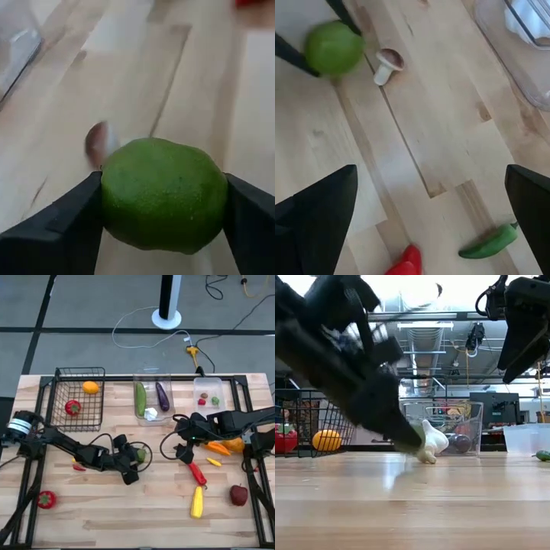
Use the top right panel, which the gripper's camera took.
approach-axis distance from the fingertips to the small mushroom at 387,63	15 cm.
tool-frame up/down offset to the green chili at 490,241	10 cm down.
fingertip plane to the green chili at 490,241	7 cm.
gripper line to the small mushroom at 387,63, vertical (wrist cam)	4 cm up.
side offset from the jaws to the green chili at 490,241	5 cm to the right.
